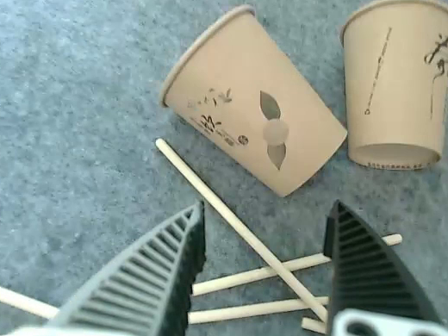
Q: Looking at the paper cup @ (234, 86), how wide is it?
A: I'd put it at 5.5cm.
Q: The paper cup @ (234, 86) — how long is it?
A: Around 8.1cm long.
